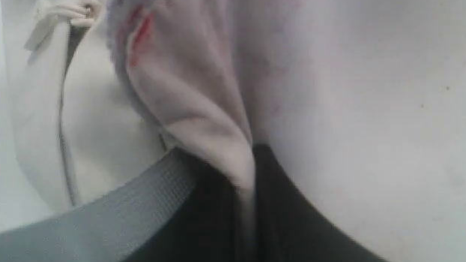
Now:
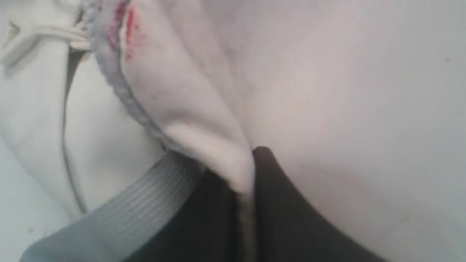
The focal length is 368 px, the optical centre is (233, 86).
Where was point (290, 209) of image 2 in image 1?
on the gripper
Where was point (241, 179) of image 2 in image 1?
moved
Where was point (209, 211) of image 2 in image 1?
on the gripper
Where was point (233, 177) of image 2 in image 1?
moved
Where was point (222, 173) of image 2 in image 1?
moved
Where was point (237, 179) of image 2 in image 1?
moved
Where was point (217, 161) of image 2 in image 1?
moved
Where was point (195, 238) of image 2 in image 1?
on the gripper
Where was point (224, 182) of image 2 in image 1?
on the gripper
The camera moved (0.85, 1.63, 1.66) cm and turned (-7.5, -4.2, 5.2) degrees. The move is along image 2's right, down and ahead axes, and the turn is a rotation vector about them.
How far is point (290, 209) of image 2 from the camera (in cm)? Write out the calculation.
In image 1: it moves with the camera, so can't triangulate
Estimated depth ≈ 8.2 cm
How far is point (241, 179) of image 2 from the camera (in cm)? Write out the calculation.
In image 1: it moved, so can't triangulate
Estimated depth ≈ 9.8 cm
